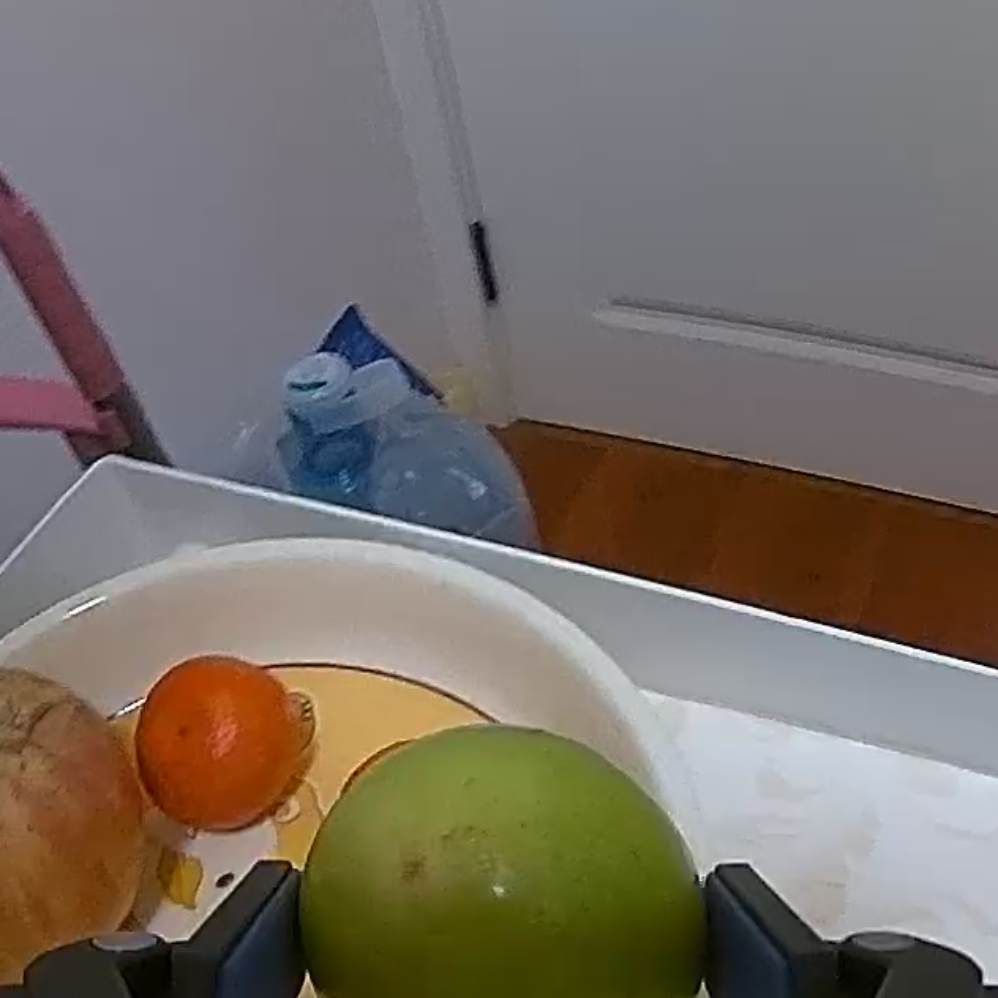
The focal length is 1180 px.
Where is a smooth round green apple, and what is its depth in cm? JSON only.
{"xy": [499, 902], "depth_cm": 11.8}
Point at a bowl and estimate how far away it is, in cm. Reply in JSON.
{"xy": [403, 645], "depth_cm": 28.4}
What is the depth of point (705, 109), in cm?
108.4
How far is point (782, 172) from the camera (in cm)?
110.0
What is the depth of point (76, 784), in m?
0.223
